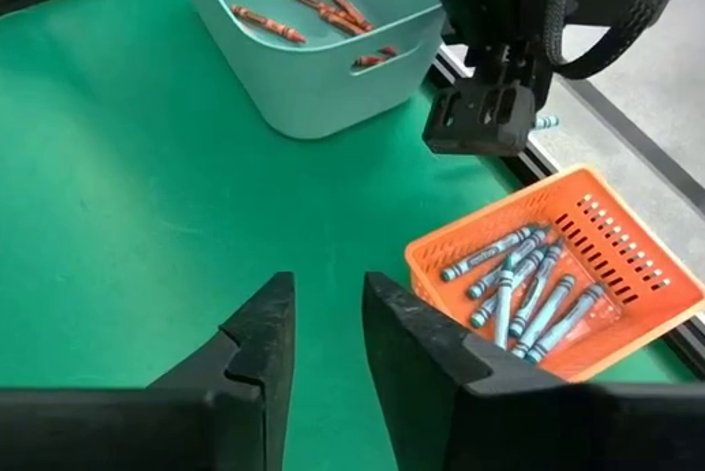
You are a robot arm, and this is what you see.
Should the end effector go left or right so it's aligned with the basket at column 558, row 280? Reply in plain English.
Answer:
Looks like right.
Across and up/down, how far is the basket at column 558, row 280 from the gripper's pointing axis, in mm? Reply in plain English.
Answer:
It's 182 millimeters right and 97 millimeters down in the gripper's frame.
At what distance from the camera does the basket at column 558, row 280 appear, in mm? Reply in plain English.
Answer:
Depth: 321 millimeters.
